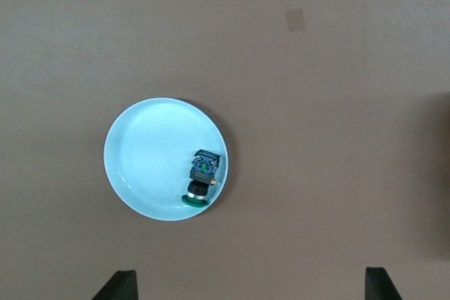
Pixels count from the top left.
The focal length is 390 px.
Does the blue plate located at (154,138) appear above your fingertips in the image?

yes

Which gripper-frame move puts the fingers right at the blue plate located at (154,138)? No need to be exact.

18 cm left, then 1 cm up, then 41 cm forward

